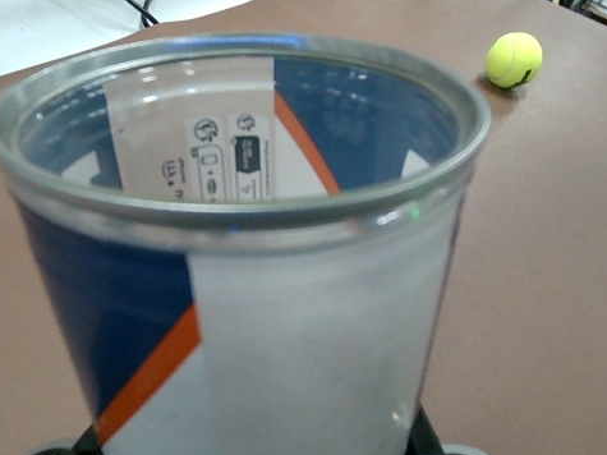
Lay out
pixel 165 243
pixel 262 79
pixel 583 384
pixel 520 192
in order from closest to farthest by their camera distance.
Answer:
1. pixel 165 243
2. pixel 262 79
3. pixel 583 384
4. pixel 520 192

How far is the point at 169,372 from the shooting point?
0.09 meters

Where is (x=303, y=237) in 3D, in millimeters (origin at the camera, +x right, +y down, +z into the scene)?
(0, 2, 77)

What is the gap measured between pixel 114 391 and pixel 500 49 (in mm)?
658

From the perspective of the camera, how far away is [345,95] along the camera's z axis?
0.471ft

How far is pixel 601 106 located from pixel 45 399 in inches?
29.20

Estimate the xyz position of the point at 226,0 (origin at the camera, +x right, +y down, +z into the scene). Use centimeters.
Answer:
(-10.6, -31.4, 69.1)

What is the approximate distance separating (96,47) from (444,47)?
0.47 m

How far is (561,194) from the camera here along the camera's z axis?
20.20 inches

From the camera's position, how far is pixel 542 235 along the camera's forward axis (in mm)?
459

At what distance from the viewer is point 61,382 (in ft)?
0.91

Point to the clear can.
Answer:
(234, 298)

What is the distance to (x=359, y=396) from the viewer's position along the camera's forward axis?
0.323 feet

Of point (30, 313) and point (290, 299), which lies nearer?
point (290, 299)

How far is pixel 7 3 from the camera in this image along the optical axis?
1.880 feet

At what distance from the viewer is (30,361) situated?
28.3 cm

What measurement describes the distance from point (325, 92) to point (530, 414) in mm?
281

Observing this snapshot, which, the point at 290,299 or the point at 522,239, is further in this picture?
the point at 522,239
